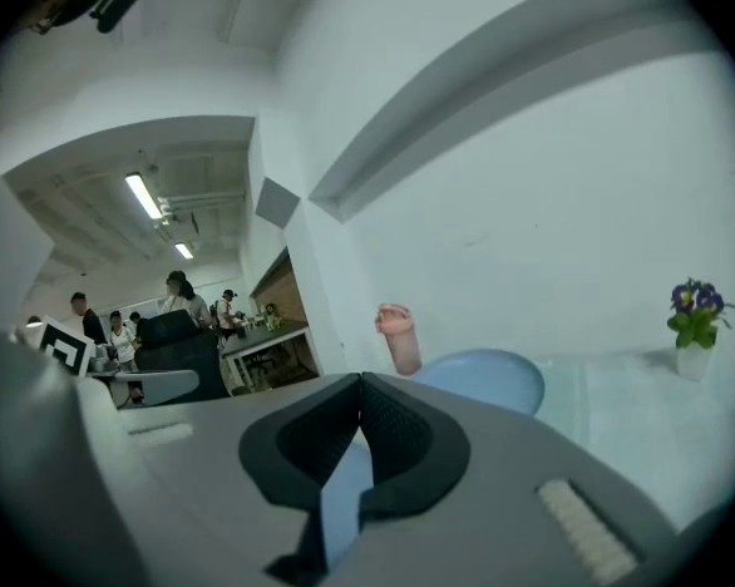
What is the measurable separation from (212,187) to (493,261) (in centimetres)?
365.9

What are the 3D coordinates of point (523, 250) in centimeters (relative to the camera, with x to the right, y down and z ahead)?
(38.4, -9.9, 38.0)

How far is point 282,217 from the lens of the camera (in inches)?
37.98

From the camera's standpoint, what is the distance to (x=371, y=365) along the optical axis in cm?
92.3

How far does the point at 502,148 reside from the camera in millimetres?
328

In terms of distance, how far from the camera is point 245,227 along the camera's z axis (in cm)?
275.9

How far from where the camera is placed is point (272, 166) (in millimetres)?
701

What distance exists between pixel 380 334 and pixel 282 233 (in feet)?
3.329

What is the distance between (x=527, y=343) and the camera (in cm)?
42.1

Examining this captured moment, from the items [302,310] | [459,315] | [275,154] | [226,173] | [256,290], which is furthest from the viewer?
[256,290]

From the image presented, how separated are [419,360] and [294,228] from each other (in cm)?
87.9

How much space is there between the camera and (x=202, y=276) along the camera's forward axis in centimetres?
432.4

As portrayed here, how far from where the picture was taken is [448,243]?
531 millimetres

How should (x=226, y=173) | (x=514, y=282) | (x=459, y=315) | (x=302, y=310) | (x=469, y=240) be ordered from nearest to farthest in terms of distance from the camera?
1. (x=514, y=282)
2. (x=469, y=240)
3. (x=459, y=315)
4. (x=302, y=310)
5. (x=226, y=173)

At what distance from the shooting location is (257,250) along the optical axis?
222.2 cm

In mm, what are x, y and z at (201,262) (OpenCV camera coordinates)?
(-4770, -799, 4286)

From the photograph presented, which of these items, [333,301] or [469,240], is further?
[333,301]

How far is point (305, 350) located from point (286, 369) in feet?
2.278

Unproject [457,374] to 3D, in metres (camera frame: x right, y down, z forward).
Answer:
(0.188, 0.173, 0.365)

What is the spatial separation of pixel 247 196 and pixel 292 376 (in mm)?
2508

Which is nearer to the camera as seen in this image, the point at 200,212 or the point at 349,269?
the point at 349,269

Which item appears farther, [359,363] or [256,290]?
[256,290]

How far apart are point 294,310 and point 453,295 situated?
1.852 meters
